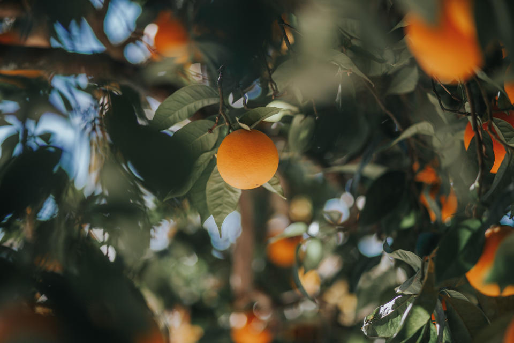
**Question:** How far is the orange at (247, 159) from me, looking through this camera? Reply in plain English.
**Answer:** Looking through the camera, the orange at (247, 159) is about 51.5 centimetres away.

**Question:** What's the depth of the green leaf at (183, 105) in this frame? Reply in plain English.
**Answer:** The camera is separated from the green leaf at (183, 105) by 55.4 centimetres.

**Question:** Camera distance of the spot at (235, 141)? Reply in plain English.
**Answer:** Looking through the camera, the spot at (235, 141) is about 51.8 centimetres away.

